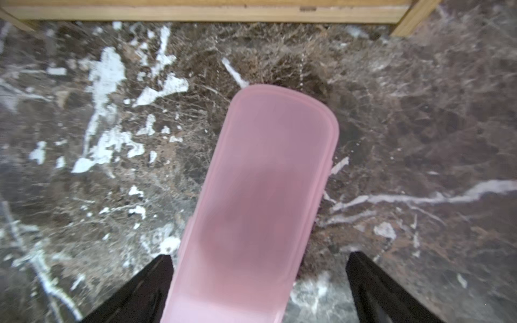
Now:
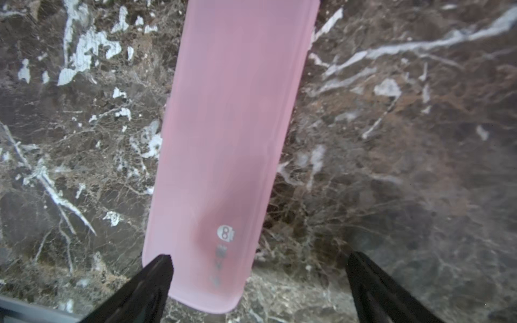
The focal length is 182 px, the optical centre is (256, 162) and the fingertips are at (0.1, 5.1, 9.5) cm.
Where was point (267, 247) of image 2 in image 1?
out of view
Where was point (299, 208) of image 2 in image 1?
out of view
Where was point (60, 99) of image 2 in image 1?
[72, 186]
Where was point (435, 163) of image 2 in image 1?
[425, 302]
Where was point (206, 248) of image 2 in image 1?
out of view
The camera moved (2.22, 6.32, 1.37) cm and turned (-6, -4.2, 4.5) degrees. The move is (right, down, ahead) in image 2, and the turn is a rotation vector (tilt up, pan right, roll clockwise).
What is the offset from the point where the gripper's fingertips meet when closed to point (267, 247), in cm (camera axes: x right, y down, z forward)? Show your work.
Same point in image 1: out of view, so can't triangulate
Depth ≈ 12.6 cm
Right of the camera ≈ 0.8 cm
Down from the camera ≈ 5.5 cm
From the fingertips = (right, down, depth) − fingertips = (0.8, 5.5, 12.6) − (0.1, 5.1, 9.5) = (0.7, 0.4, 3.1) cm
Between the fingers? no
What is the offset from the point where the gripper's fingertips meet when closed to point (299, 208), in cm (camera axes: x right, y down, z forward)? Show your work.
Same point in image 1: out of view, so can't triangulate
Depth ≈ 12.0 cm
Right of the camera = (x − centre x) × depth / focal length = (299 − 256) × 12.0 / 182 = 2.8 cm
Down from the camera = (y − centre y) × depth / focal length = (208 − 162) × 12.0 / 182 = 3.0 cm
From the fingertips = (right, down, depth) − fingertips = (2.8, 3.0, 12.0) − (0.1, 5.1, 9.5) = (2.7, -2.1, 2.5) cm
Between the fingers? no
